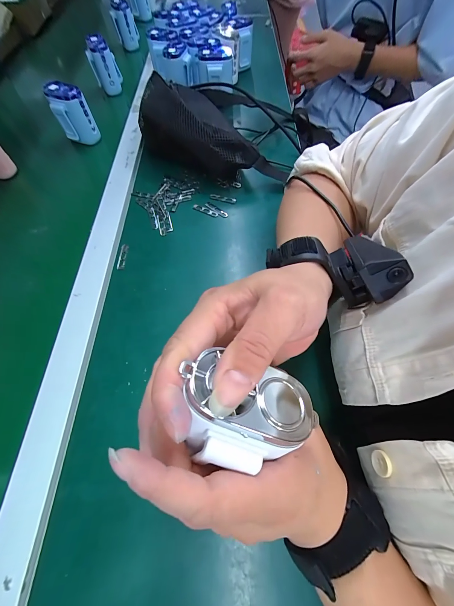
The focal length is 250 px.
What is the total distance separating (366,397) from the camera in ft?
0.594

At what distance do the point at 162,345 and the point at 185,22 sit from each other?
0.715 m

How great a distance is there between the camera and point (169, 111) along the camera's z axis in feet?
1.274

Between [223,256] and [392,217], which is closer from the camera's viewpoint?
[392,217]

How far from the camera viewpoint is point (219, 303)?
14.6cm

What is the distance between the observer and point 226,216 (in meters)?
0.392

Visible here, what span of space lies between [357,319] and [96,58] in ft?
2.387

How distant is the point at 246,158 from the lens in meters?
0.388

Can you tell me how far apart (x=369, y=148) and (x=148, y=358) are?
31.1cm

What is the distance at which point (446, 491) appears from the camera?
13.2 centimetres

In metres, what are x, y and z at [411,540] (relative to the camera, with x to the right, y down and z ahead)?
(0.105, 0.135, 0.143)

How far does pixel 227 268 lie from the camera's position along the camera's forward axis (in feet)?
1.140

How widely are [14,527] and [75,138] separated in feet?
1.900

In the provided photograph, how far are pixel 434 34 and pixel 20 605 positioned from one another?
3.240ft

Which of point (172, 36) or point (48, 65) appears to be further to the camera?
point (48, 65)

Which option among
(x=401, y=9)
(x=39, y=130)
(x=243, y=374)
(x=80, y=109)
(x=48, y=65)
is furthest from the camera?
(x=48, y=65)

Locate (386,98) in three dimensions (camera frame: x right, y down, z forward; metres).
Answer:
(0.447, -0.571, 0.707)

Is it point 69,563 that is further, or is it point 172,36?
point 172,36

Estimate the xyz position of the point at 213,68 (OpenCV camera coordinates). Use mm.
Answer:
(-25, -441, 474)

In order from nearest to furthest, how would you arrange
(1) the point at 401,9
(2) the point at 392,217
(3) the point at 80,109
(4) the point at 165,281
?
(2) the point at 392,217, (4) the point at 165,281, (3) the point at 80,109, (1) the point at 401,9

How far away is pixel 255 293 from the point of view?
0.142 m

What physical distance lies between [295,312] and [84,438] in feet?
0.799

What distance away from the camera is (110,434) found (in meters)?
0.247
